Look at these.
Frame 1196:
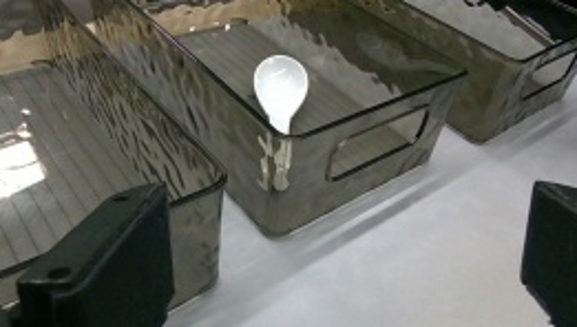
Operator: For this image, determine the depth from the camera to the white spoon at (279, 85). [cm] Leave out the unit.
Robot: 37.4
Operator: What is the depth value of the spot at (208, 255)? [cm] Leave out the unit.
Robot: 22.9
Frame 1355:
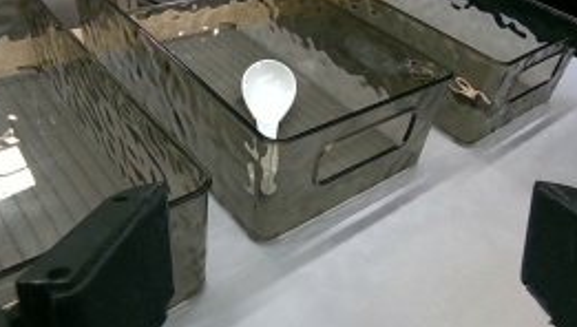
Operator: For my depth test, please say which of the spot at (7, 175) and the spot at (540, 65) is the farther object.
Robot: spot at (540, 65)
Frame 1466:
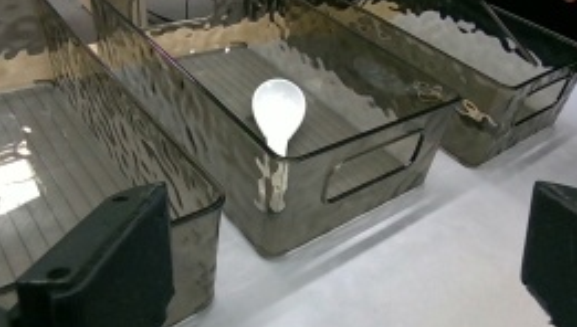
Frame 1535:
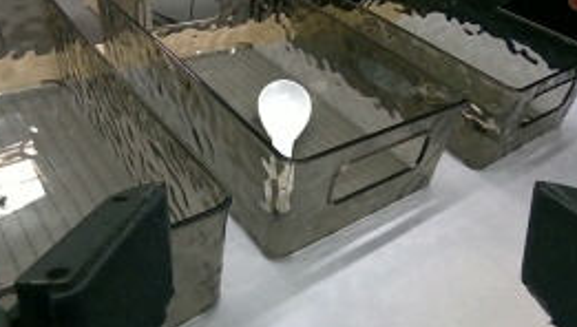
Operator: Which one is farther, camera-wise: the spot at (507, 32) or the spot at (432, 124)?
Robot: spot at (507, 32)
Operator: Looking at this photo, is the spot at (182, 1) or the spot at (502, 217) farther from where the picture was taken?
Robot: spot at (182, 1)
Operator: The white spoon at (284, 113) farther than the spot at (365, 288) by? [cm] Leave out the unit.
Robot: 10.3
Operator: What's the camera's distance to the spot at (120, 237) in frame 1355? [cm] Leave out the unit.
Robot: 7.5
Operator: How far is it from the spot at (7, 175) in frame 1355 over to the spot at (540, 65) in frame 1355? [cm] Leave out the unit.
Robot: 39.0
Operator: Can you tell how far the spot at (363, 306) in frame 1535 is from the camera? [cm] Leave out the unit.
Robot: 26.6
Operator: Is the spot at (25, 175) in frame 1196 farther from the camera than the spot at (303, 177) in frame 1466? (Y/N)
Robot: Y
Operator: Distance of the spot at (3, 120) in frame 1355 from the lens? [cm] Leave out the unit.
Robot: 33.7
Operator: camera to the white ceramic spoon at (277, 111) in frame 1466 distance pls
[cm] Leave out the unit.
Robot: 37.9
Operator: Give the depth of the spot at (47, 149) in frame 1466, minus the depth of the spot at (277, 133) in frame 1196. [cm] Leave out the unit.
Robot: 9.9
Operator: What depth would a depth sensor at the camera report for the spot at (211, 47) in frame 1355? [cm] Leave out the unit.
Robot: 45.5
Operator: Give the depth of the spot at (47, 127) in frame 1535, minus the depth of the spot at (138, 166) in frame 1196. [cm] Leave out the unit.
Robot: 5.0
